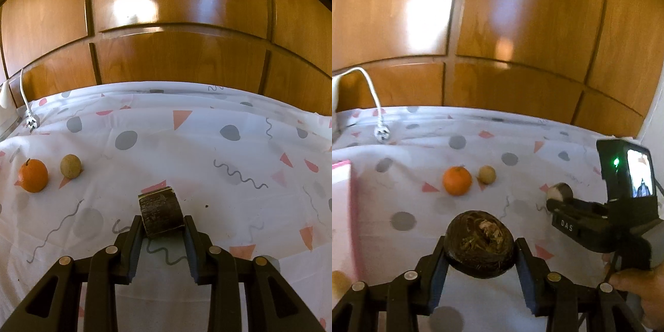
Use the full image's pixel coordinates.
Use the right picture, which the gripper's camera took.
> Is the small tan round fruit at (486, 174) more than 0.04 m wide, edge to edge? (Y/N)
N
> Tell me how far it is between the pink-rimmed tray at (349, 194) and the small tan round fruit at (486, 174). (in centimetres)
Around 18.8 cm
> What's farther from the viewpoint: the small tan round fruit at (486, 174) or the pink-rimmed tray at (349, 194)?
The small tan round fruit
